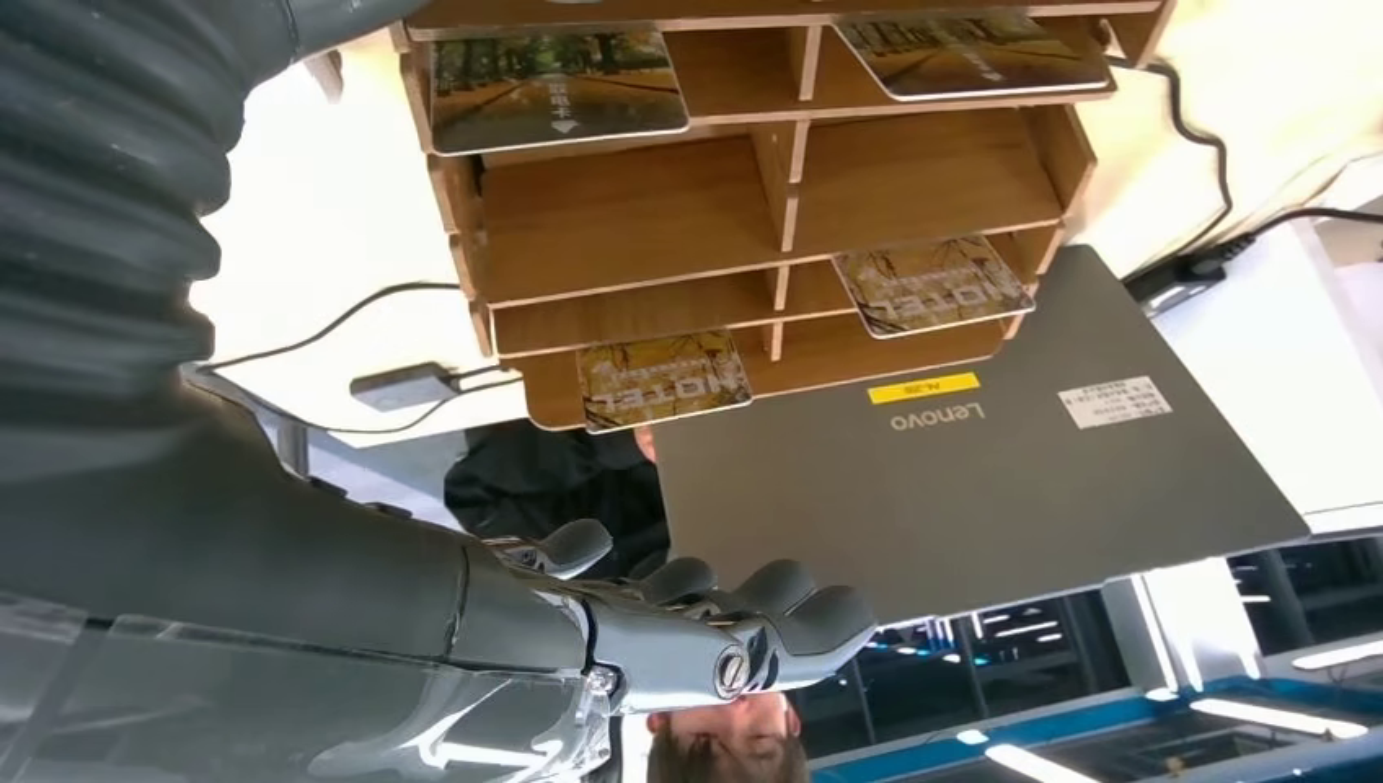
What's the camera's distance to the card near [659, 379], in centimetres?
22.8 centimetres
